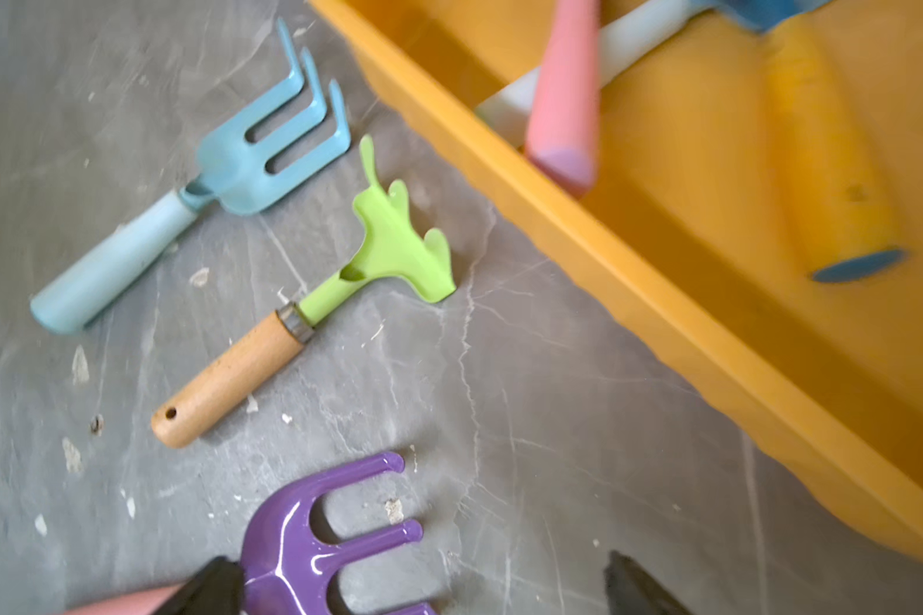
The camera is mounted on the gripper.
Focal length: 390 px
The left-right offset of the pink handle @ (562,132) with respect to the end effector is 5.4 cm right.
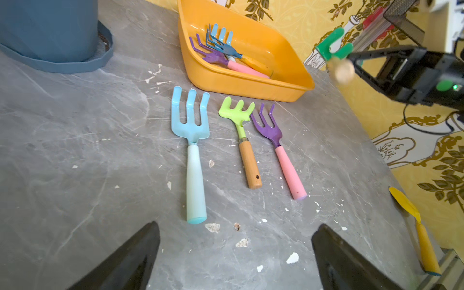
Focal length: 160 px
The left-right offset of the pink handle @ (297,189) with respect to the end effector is 11.8 cm right.
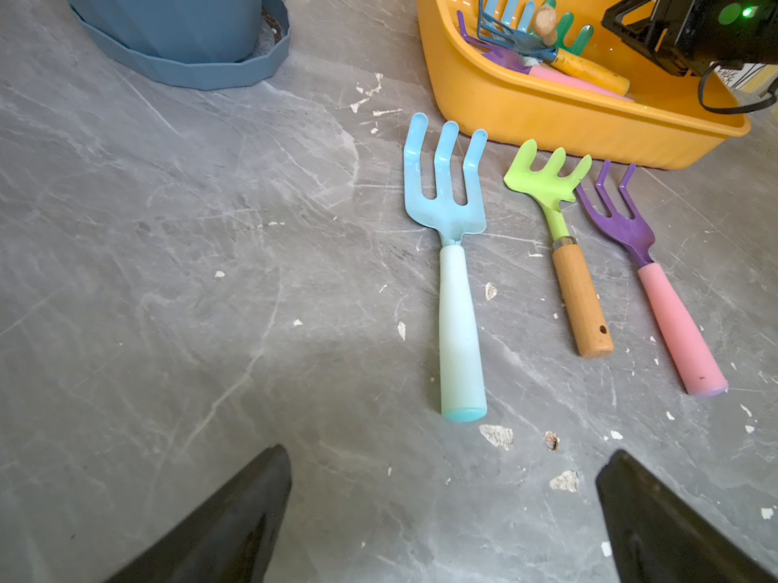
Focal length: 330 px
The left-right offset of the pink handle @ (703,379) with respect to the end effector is 19.3 cm right.
